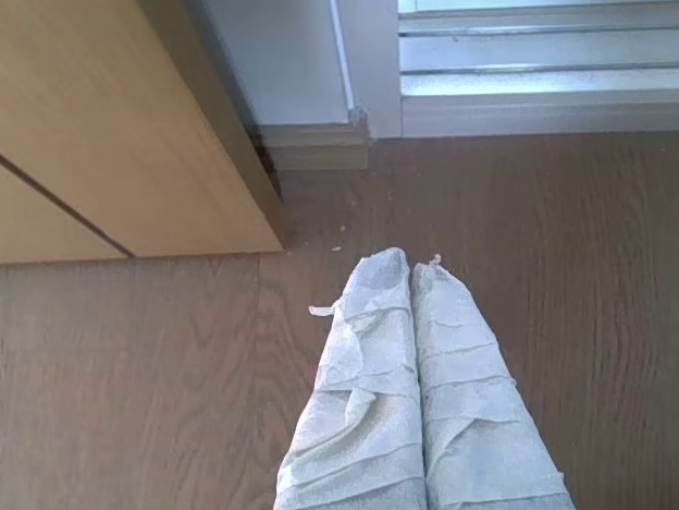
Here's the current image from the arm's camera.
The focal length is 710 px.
How far does the point at (669, 464) lie from the point of view of this shot in cm?
63.5 cm
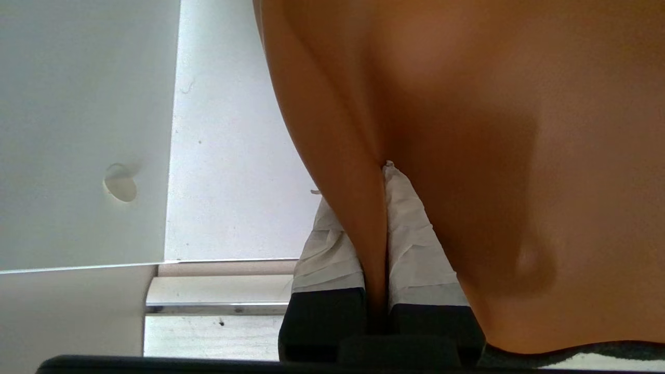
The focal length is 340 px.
How far does the point at (243, 353) lie from the point of view of this shot in cm?
22.7 cm
